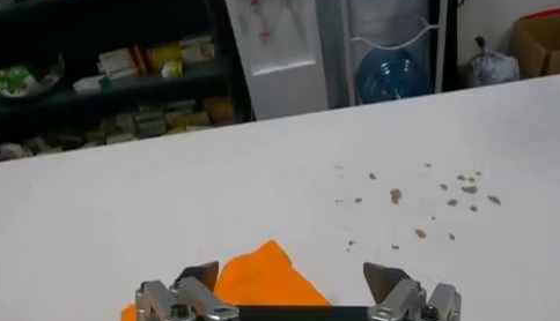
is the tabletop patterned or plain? The tabletop is plain white, with no printed pattern.
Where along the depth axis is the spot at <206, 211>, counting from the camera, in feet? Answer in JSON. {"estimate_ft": 1.1}
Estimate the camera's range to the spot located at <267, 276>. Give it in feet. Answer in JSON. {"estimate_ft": 0.9}
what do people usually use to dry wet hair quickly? a hair dryer
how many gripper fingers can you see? Two gripper fingers are visible.
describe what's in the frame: A two-fingered gripper is over a white table with an orange cloth and scattered brownish crumbs, with dark shelves of items and a blue water jug in the background.
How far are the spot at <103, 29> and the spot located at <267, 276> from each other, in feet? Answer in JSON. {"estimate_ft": 5.8}
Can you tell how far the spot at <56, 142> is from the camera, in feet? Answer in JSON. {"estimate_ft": 6.3}
